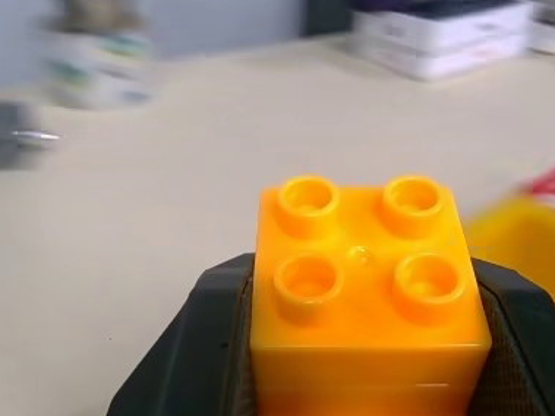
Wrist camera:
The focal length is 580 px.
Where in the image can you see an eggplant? eggplant not visible
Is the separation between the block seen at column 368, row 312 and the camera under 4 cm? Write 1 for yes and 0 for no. 0
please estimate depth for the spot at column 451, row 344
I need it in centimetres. about 7.2 cm
